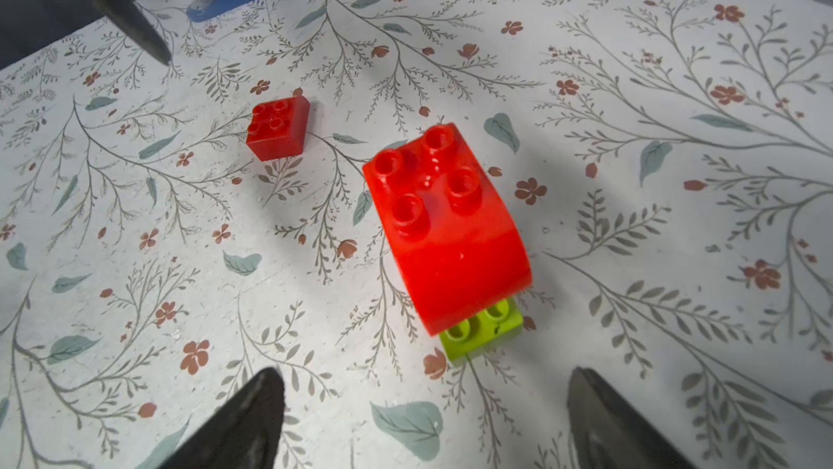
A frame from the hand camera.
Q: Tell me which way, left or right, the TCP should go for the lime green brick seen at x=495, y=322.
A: right
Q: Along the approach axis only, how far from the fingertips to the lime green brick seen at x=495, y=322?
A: about 3.3 centimetres
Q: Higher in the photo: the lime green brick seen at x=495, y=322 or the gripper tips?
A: the lime green brick seen at x=495, y=322
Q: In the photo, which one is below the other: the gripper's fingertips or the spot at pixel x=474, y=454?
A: the spot at pixel x=474, y=454
